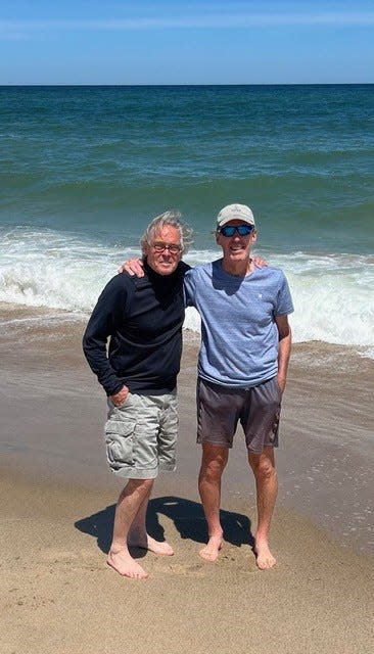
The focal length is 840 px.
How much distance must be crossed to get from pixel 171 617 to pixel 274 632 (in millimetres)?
421

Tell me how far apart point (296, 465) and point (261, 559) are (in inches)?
48.5

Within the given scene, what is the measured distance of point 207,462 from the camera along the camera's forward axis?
4.01 metres

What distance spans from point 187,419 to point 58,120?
34.2 m

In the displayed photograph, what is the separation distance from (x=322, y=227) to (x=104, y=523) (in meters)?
10.9

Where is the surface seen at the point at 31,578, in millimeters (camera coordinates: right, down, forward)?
(-685, 1108, 3693)

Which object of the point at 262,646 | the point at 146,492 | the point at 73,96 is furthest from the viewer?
the point at 73,96

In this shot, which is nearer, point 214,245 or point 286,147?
point 214,245

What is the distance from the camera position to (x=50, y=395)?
640 cm

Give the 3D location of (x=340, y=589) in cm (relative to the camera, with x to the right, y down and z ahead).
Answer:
(68, 115, 370)

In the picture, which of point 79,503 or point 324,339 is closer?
point 79,503

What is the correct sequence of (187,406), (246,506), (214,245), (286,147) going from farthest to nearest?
(286,147), (214,245), (187,406), (246,506)

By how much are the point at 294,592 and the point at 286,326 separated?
1184mm

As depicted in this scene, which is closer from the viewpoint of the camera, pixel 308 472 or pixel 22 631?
pixel 22 631

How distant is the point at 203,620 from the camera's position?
3410mm

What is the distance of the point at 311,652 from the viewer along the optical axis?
10.6 feet

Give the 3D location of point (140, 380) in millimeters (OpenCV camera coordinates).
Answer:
(-210, 242, 3791)

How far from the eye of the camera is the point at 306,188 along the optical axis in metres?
18.1

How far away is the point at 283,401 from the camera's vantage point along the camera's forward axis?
6.34m

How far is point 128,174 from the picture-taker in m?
20.4

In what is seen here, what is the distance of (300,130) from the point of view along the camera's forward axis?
31.2 m

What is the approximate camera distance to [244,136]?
1128 inches

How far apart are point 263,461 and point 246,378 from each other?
0.43 m
